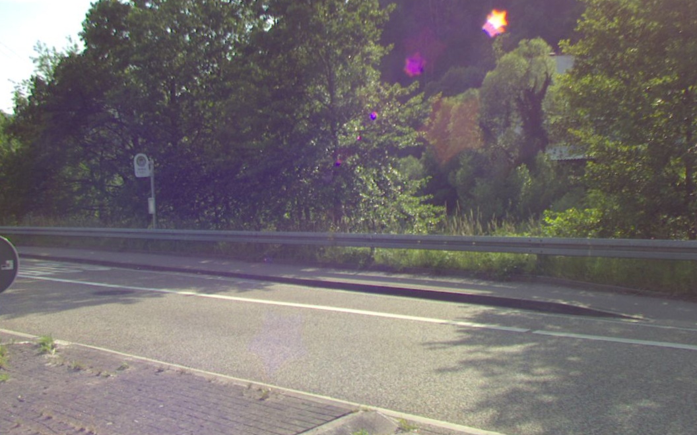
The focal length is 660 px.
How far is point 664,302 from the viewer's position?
10.4 m

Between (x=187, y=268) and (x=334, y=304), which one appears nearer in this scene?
(x=334, y=304)

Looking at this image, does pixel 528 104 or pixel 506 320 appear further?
pixel 528 104

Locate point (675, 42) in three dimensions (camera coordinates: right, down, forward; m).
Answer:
(5.91, -3.11, 12.51)

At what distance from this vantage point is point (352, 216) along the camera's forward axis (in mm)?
19532

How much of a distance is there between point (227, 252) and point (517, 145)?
36.8 m

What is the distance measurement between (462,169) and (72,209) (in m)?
30.2

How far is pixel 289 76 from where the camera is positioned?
2078 centimetres

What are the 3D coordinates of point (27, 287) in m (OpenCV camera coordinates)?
(-6.92, 1.48, 13.66)

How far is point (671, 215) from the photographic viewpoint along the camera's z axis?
14795 millimetres

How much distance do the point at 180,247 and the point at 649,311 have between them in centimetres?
1385

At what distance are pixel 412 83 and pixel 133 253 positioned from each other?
10.5m

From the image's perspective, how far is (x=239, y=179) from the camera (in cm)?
2032

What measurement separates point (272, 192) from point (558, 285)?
9.12 metres

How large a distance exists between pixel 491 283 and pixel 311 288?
3.64 meters

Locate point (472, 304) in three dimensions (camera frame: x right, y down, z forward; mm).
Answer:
(2013, 1385, 10998)

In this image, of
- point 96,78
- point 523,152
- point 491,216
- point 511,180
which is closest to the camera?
point 96,78

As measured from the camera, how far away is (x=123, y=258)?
2064 centimetres

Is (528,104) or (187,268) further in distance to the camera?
(528,104)

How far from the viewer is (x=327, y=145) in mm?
19228

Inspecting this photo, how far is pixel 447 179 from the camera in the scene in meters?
59.3

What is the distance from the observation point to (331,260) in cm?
1585

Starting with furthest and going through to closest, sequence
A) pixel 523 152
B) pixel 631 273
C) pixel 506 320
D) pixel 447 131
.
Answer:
1. pixel 447 131
2. pixel 523 152
3. pixel 631 273
4. pixel 506 320
